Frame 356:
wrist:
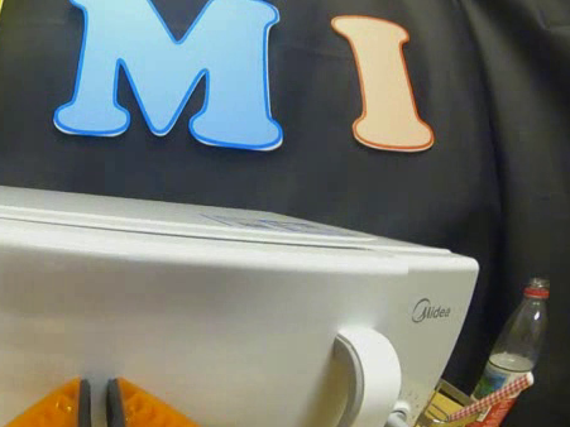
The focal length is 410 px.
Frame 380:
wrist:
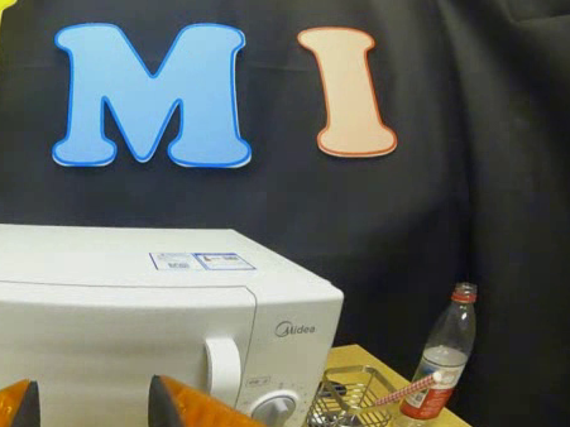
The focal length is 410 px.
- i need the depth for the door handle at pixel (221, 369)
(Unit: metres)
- 0.237 m
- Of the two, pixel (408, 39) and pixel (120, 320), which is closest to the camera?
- pixel (120, 320)
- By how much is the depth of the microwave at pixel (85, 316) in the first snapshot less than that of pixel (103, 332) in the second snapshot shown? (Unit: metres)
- 0.109 m
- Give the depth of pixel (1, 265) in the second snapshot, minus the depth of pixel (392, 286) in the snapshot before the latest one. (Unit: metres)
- 0.081 m
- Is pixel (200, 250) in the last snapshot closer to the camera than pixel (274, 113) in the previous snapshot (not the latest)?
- yes
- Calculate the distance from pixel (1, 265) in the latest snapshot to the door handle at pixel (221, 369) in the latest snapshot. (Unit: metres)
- 0.181 m
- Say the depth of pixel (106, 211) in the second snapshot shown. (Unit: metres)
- 0.626 m
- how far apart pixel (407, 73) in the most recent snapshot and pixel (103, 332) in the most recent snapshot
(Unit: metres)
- 0.806 m
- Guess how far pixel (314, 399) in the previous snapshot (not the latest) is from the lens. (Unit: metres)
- 0.155 m
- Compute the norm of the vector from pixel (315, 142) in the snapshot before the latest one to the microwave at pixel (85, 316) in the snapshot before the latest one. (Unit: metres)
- 0.560 m
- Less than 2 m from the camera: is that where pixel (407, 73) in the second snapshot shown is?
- yes
